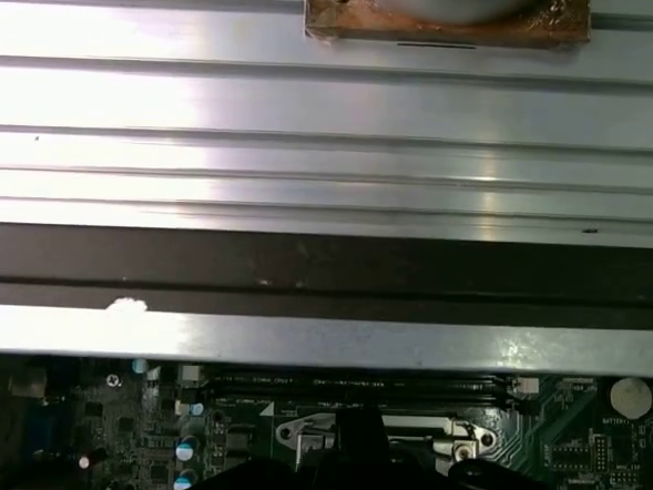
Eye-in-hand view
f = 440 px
Of the spot at pixel [146, 38] and the spot at pixel [58, 415], the more distant from the viewpoint is the spot at pixel [146, 38].
Compared with the spot at pixel [221, 431], the spot at pixel [55, 9] is farther from the lens by 1.9 inches.
The estimated depth of the spot at pixel [377, 161] from the camera is 9.7 inches.
The spot at pixel [497, 119] appears at a camera distance of 9.7 inches.
The distance between the camera and the spot at pixel [425, 61] comes out to 9.7 inches.
The distance separating the spot at pixel [146, 38] and the spot at pixel [377, 161] is roughly 5.8 inches.
